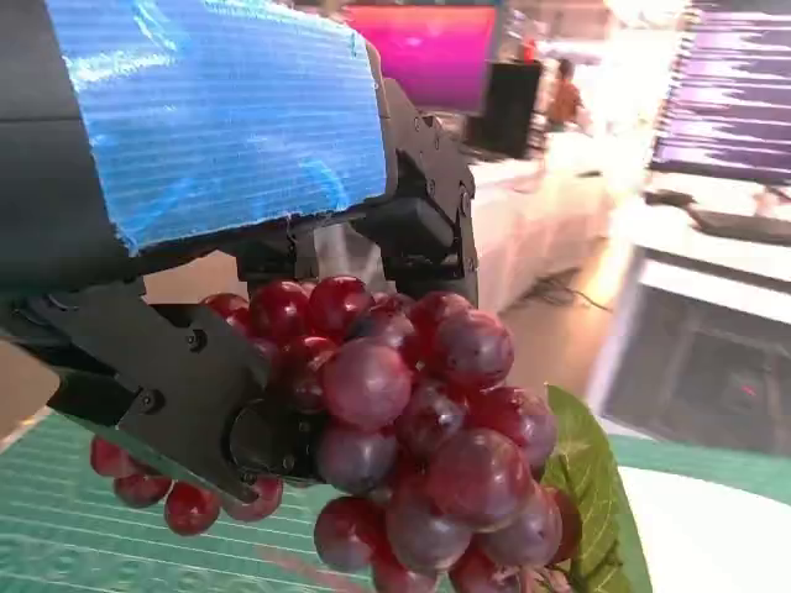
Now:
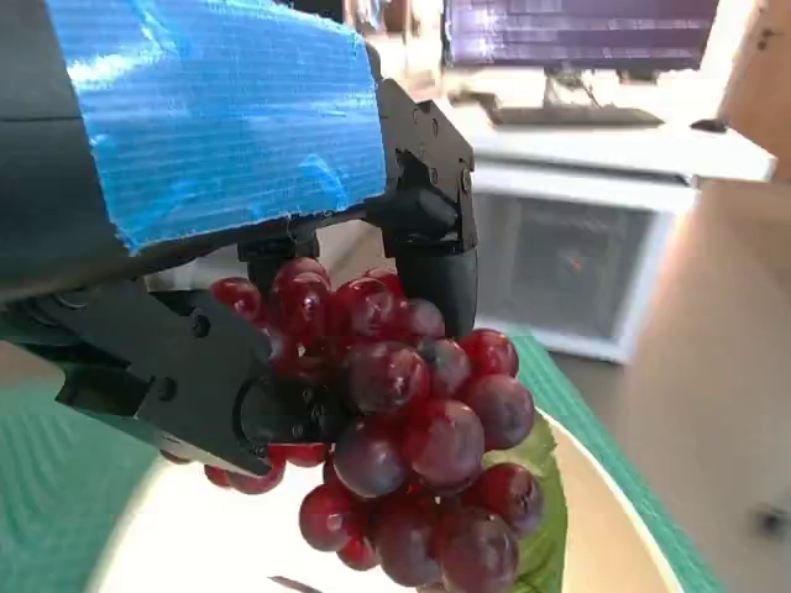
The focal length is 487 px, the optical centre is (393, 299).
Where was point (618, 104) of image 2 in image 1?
out of view
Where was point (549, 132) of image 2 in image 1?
[758, 247]
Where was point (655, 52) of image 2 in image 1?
out of view
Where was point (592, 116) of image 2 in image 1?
out of view
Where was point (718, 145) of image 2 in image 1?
out of view
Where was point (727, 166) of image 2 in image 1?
out of view
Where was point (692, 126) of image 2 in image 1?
out of view
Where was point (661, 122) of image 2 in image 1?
out of view
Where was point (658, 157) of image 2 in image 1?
out of view
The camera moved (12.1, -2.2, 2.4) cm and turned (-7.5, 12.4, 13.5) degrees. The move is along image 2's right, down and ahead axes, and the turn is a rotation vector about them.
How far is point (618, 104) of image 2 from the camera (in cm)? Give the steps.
In image 1: out of view, so can't triangulate
Depth by eye ≈ 119.1 cm
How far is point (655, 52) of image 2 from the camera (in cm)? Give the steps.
In image 1: out of view, so can't triangulate
Depth by eye ≈ 102.8 cm
